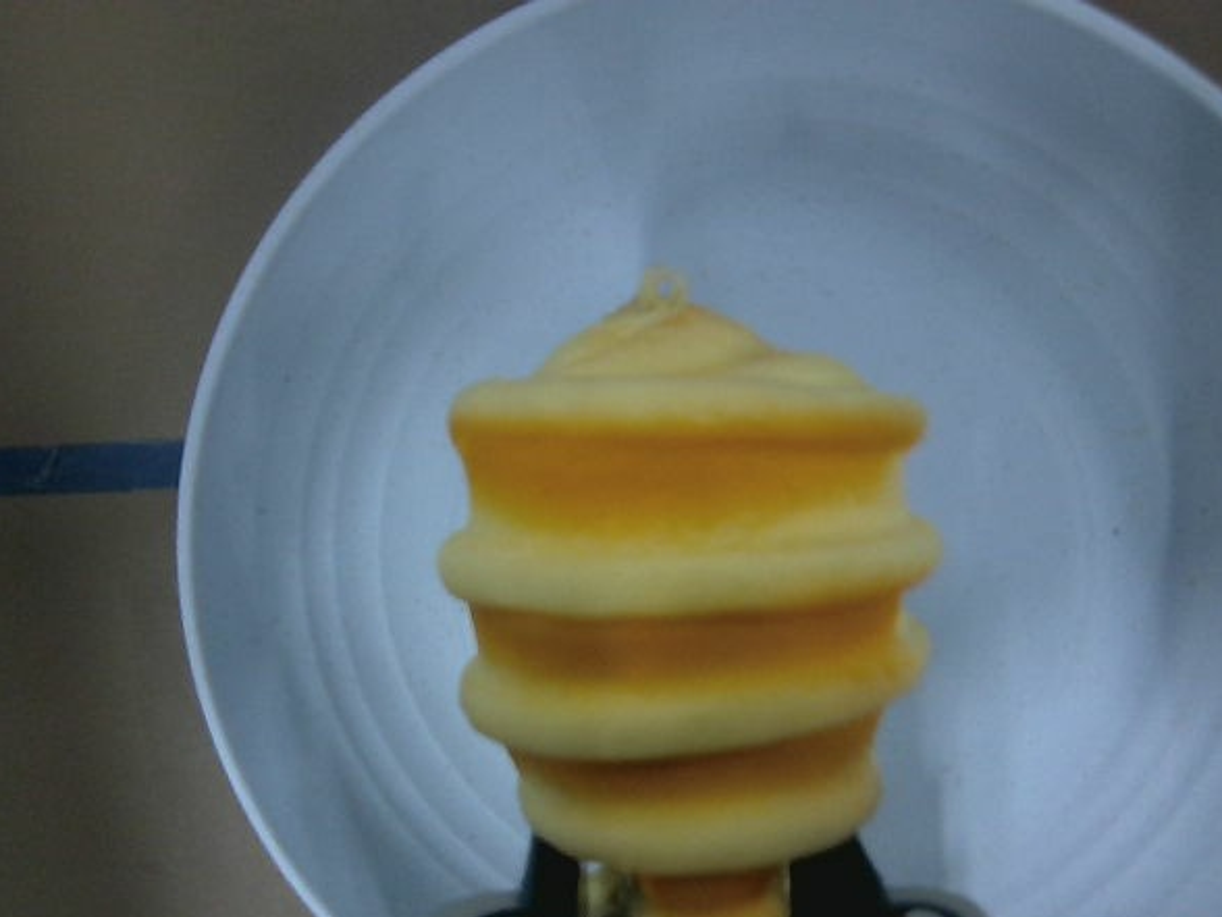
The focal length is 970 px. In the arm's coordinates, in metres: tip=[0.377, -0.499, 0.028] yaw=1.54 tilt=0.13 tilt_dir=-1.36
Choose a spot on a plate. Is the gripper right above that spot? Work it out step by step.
Plate: pixel (1110, 414)
Where the gripper would land: (696, 762)
Error right in the picture ≈ 0.074 m
Error up in the picture ≈ 0.068 m
Picture right, in the arm's axes = (cos(yaw), sin(yaw)) = (cos(1.54), sin(1.54)) = (0.031, 1.000)
Picture up, in the arm's axes = (-sin(yaw), cos(yaw)) = (-1.000, 0.031)
Move = error right × picture right + error up × picture up = 0.074 × (0.031, 1.000) + 0.068 × (-1.000, 0.031) = (-0.066, 0.076) m
New position = tip + move = (0.377, -0.499) + (-0.066, 0.076) = (0.311, -0.423) m
Length of the move = √((-0.066)² + 0.076²) = 0.101 m
Lined up (within 0.02 m)? 0.101 ≥ 0.02, so no
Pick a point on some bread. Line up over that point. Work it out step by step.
Bread: pixel (684, 624)
Where the gripper would land: (696, 762)
Error right in the picture ≈ 0.003 m
Error up in the picture ≈ 0.050 m
Picture right, in the arm's axes = (cos(yaw), sin(yaw)) = (cos(1.54), sin(1.54)) = (0.031, 1.000)
Picture up, in the arm's axes = (-sin(yaw), cos(yaw)) = (-1.000, 0.031)
Move = error right × picture right + error up × picture up = 0.003 × (0.031, 1.000) + 0.050 × (-1.000, 0.031) = (-0.050, 0.005) m
New position = tip + move = (0.377, -0.499) + (-0.050, 0.005) = (0.327, -0.494) m
Length of the move = √((-0.050)² + 0.005²) = 0.050 m
Already lined up (within 0.02 m)? 0.050 ≥ 0.02, so no
